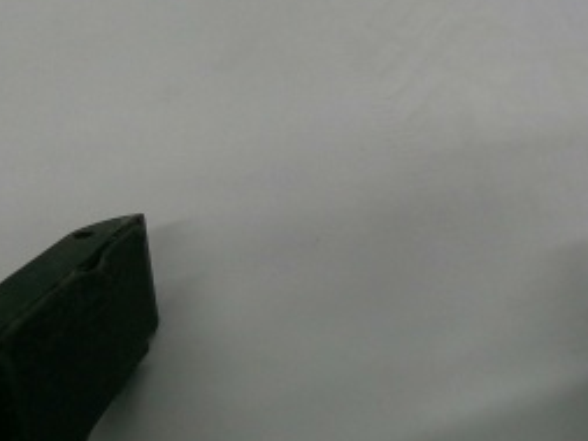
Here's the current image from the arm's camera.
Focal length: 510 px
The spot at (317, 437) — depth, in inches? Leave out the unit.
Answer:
3.8
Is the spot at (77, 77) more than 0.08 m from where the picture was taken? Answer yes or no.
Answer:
Yes
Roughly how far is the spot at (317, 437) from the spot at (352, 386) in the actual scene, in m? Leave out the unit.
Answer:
0.011
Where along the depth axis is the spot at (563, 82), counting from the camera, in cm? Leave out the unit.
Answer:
12.3
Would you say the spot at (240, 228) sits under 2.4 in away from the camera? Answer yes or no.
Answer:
No
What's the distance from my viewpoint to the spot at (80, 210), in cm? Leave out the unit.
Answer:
12.3
